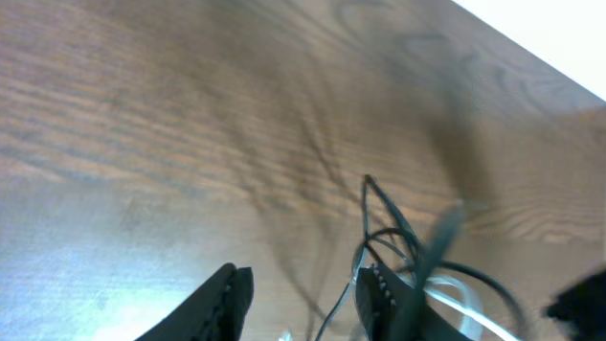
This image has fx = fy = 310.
Query: Given 9 in, is the surface at <344, 109> nearer the camera than that? (Y/N)
Result: N.
Query: What depth would a depth sensor at the camera report for the surface at <539, 232>, in inches?
Result: From the lens, the surface at <539, 232> is about 22.9 in away.
Query: Please determine whether the surface at <556, 134> is closer to the camera than the surface at <3, 125>. (Y/N)
Result: N.
Query: Distance of the surface at <258, 88> from the lens, in inches?
Result: The depth of the surface at <258, 88> is 12.9 in.
Query: how far away is the surface at <216, 75> from the camera in this shot
(in inches)
Result: Relative to the camera, the surface at <216, 75> sits at a depth of 12.1 in.
Query: distance camera the surface at <594, 201>
(in inches)
Result: The surface at <594, 201> has a depth from the camera of 27.4 in.
Query: Between the surface at <539, 232> and the surface at <3, 125>, what's the distance, in inches?
Result: Measured in 3D, the distance from the surface at <539, 232> to the surface at <3, 125> is 30.5 in.
